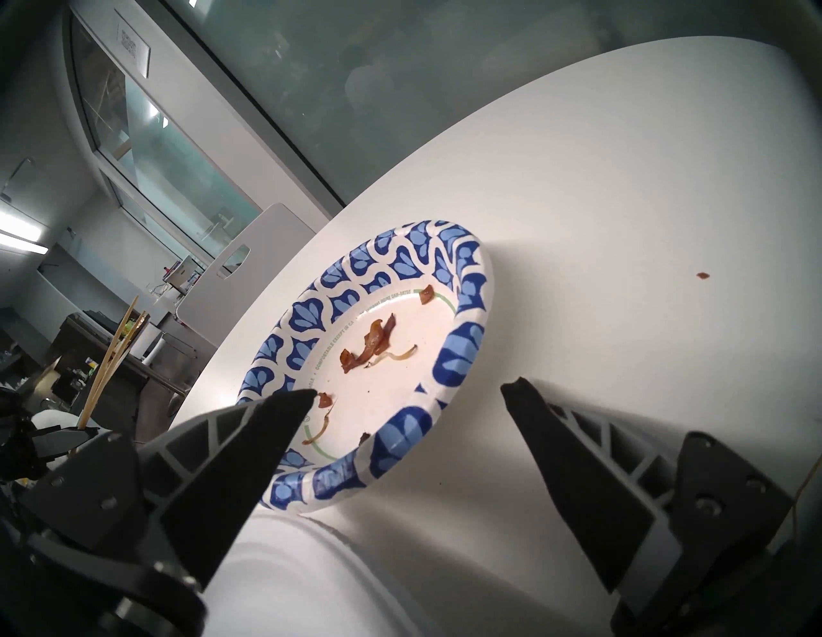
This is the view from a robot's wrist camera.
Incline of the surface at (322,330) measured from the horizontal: 64 degrees
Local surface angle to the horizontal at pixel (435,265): 67 degrees
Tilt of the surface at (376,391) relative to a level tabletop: 0 degrees
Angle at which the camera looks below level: 35 degrees
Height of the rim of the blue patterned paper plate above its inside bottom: 4.2 centimeters
